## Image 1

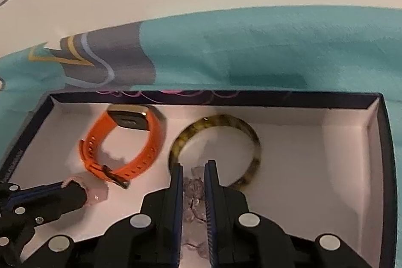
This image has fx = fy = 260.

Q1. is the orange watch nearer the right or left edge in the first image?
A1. left

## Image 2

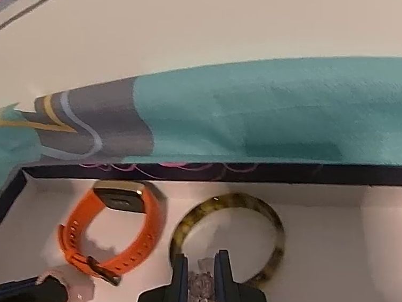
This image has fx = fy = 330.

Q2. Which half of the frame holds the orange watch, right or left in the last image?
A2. left

